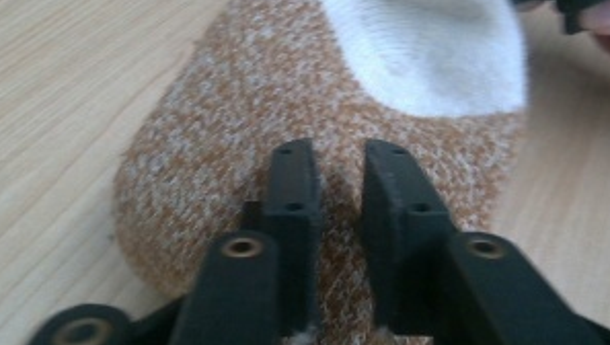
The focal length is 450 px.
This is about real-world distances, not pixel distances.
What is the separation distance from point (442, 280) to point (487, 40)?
9.0 cm

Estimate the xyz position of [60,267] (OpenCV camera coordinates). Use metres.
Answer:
(-0.079, 0.031, 0.142)

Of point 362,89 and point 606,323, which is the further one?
point 606,323

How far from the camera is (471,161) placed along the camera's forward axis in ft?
0.392

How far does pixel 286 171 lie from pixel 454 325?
1.56 inches

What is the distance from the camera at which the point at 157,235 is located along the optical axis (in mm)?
95

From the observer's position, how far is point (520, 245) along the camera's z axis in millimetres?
177

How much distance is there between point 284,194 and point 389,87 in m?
0.070

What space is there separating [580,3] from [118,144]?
166 mm

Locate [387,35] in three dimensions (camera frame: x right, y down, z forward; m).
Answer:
(0.026, -0.043, 0.139)

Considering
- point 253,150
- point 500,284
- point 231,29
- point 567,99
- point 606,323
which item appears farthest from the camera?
point 567,99

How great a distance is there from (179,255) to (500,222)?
136 millimetres

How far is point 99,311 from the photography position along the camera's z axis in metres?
0.061

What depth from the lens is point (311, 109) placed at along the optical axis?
114 millimetres

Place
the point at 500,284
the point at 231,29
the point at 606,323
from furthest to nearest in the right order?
the point at 606,323 → the point at 231,29 → the point at 500,284

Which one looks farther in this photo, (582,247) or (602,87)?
(602,87)

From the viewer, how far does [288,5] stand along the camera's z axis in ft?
0.446

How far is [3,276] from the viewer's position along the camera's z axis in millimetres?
138

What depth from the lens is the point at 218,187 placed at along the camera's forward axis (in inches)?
3.65

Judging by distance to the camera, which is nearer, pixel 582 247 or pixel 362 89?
pixel 362 89

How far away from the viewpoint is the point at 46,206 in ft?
0.498

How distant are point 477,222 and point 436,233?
0.122 feet

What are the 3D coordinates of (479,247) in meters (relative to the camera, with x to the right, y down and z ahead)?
(0.028, 0.012, 0.071)
